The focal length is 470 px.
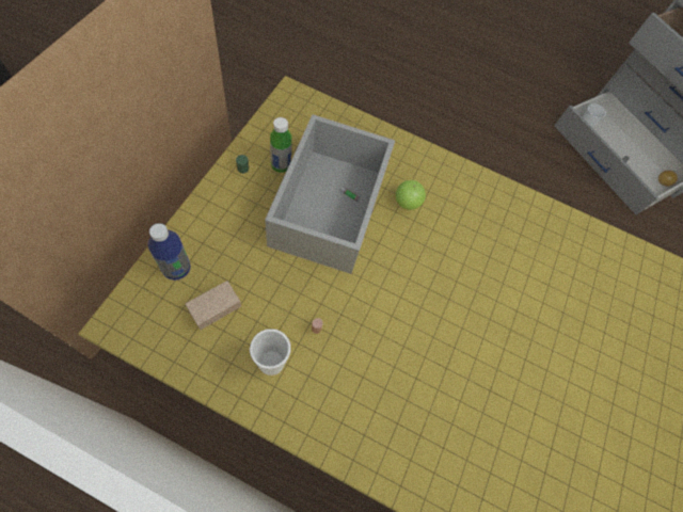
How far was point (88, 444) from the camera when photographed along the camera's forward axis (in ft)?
1.258

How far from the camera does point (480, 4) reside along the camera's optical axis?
250.6 centimetres

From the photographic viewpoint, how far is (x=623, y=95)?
205.4 centimetres

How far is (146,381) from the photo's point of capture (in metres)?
1.492

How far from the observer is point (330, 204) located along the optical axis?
1124 mm

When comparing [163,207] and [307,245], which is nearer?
[307,245]

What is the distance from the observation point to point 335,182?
1.153 meters

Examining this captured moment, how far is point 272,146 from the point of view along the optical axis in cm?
107.4

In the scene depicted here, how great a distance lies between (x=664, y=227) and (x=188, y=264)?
6.443 ft

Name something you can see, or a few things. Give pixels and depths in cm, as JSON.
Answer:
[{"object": "bottle", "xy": [281, 146], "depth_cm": 106.2}, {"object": "cup", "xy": [270, 351], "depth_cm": 95.4}, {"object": "box", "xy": [213, 305], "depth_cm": 95.1}]

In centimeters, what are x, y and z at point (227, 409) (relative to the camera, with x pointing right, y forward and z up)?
(-21.7, 90.1, -29.3)

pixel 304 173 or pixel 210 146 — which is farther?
pixel 210 146

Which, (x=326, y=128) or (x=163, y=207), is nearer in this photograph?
(x=326, y=128)

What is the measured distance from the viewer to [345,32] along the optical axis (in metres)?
2.296

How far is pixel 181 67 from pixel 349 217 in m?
0.604

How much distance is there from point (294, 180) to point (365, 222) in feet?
0.672

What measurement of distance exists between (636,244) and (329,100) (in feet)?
2.850

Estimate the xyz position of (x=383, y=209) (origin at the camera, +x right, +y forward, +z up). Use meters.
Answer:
(0.102, 1.138, 0.112)
